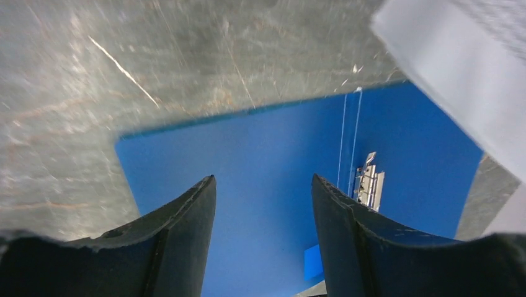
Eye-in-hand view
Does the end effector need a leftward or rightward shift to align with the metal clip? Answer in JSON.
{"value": "right"}
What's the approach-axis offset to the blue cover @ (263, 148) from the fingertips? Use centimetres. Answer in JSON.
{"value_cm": 10.4}
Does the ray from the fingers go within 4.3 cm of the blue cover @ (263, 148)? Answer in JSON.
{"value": false}
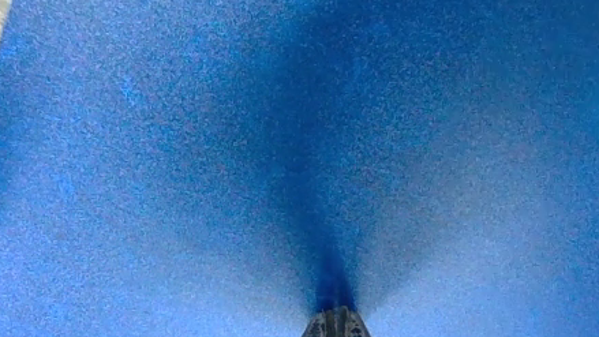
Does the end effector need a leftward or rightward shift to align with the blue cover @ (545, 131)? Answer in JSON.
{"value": "right"}
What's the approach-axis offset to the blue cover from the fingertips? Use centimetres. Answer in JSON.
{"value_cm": 1.7}
